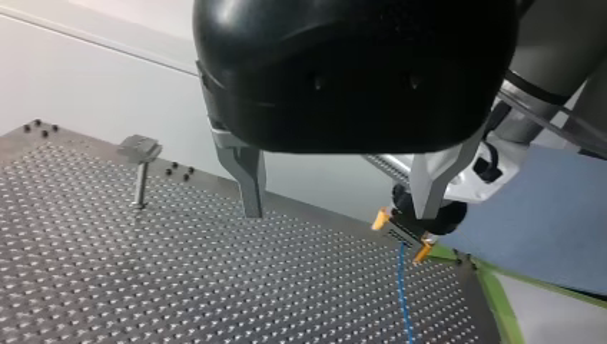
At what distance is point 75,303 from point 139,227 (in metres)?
0.153

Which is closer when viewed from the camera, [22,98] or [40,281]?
[40,281]

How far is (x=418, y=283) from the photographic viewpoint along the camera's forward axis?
68.5 cm

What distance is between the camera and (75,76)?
119.9 cm

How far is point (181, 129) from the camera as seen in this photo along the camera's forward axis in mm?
1238

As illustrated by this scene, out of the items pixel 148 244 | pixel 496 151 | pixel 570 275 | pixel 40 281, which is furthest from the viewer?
pixel 570 275

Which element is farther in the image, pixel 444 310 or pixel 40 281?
pixel 444 310

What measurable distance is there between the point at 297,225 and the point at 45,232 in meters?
0.356

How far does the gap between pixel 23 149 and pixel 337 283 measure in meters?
0.521

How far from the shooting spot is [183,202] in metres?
0.680

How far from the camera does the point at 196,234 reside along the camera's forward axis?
621 millimetres

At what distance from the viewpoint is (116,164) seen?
71.8 cm

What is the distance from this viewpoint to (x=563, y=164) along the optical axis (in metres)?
1.137

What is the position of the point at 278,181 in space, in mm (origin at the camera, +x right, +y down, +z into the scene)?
(-87, -12, 1261)

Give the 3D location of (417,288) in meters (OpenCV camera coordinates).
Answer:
(0.168, 0.159, 0.671)

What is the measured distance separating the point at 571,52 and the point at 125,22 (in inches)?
51.60

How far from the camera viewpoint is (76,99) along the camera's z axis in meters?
1.229
